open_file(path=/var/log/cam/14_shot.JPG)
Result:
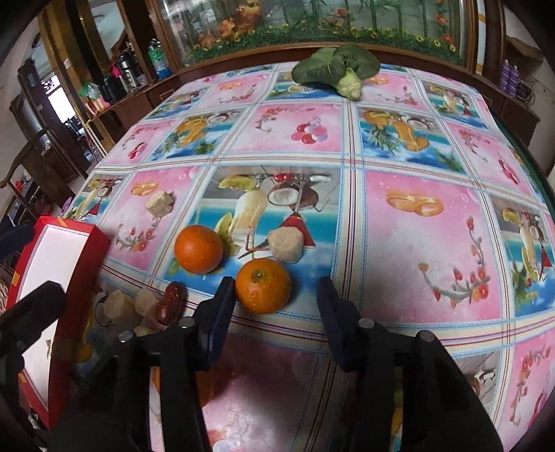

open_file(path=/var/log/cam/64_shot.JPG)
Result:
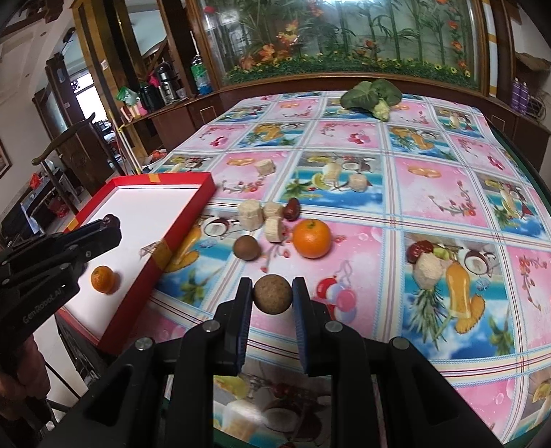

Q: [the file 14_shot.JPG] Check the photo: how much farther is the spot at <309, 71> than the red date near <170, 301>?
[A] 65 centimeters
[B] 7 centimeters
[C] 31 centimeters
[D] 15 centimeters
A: [D]
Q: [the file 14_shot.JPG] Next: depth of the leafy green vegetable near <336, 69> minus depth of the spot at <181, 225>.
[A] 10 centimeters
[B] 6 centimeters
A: [B]
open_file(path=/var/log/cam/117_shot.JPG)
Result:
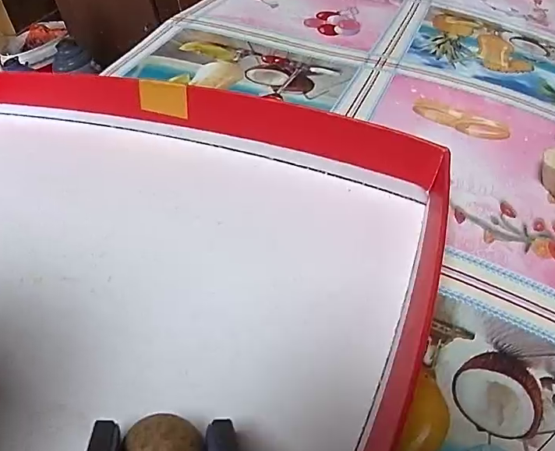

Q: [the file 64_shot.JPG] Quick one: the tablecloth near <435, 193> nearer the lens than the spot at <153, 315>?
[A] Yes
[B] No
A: [B]
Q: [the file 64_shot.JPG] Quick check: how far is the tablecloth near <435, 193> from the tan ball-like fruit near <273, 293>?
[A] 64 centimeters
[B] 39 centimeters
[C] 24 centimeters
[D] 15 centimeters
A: [C]
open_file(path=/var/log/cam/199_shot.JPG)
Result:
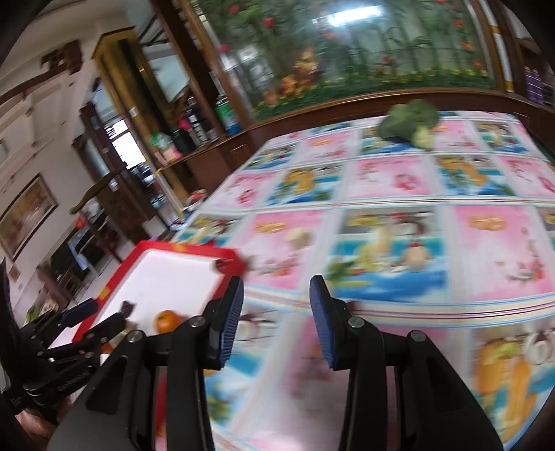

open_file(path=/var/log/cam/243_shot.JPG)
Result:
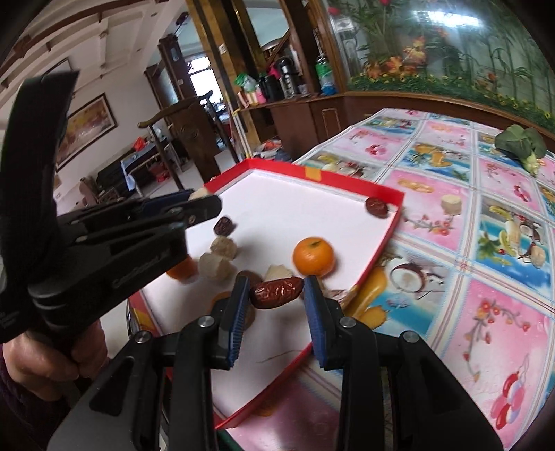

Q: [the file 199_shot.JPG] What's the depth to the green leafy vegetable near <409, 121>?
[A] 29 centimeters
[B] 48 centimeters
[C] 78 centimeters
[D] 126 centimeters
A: [A]
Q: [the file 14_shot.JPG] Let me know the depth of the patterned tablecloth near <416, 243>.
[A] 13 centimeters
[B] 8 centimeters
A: [A]
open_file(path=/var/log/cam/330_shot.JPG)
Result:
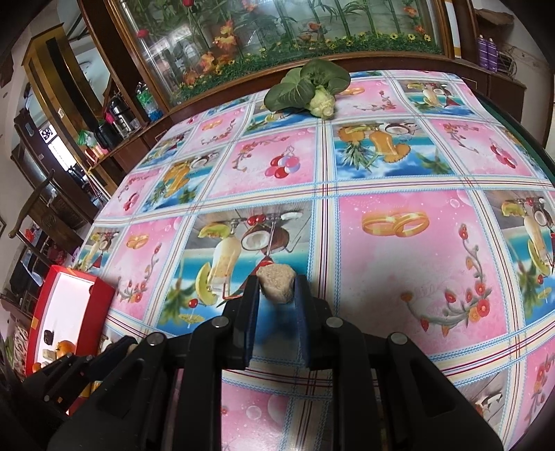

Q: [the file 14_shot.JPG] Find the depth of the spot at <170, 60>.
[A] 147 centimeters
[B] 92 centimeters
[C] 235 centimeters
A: [B]
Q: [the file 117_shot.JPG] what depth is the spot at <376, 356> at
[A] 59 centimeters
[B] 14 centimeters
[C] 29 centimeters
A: [B]
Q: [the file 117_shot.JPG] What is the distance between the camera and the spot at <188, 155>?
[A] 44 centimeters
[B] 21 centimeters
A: [B]
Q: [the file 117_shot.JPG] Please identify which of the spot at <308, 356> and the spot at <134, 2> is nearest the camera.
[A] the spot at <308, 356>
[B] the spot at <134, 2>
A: [A]
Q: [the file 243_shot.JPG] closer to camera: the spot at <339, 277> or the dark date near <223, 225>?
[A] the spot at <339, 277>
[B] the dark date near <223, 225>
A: [A]
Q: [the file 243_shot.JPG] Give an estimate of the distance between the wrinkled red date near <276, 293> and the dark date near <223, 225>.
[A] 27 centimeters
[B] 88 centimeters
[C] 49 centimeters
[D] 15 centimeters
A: [D]
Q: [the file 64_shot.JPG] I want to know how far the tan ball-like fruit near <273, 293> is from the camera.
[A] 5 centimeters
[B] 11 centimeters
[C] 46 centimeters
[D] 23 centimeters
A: [B]
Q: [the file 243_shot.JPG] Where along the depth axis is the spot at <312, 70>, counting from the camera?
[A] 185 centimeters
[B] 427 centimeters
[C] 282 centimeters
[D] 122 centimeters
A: [D]
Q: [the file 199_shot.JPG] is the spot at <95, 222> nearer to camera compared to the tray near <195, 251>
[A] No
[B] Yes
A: [A]
